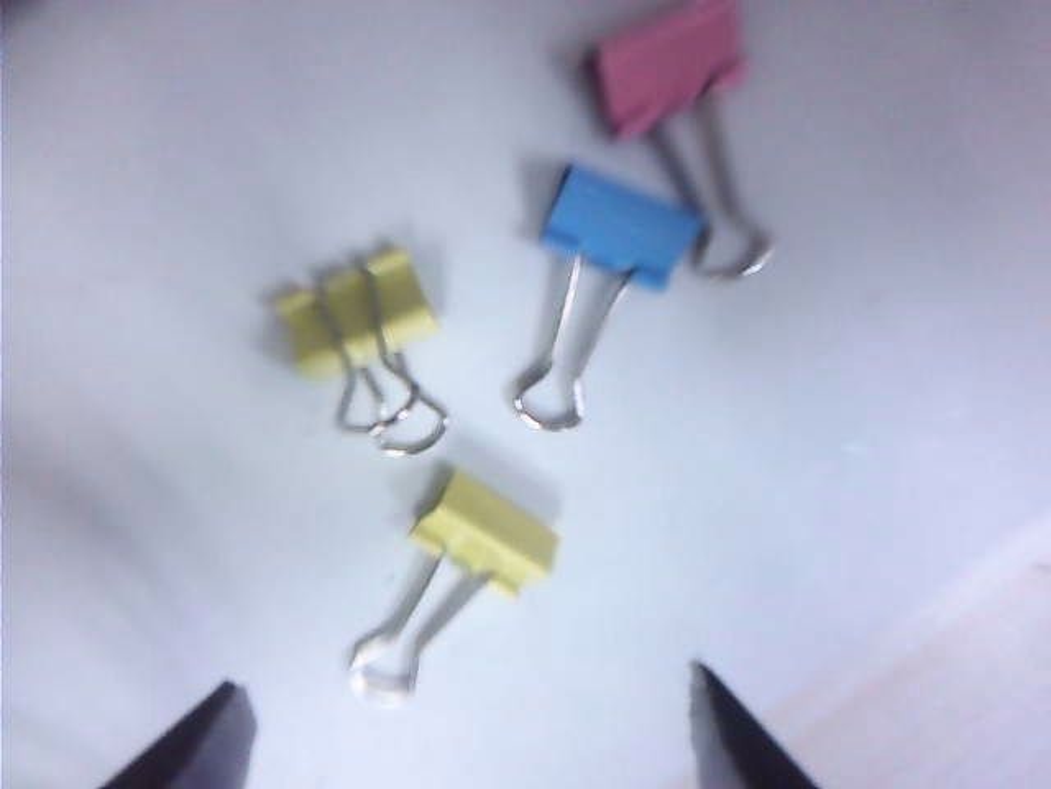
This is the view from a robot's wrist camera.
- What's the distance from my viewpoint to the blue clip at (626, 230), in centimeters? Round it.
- 13 cm
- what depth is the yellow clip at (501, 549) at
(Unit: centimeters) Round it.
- 15 cm
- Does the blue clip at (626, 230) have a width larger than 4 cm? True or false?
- false
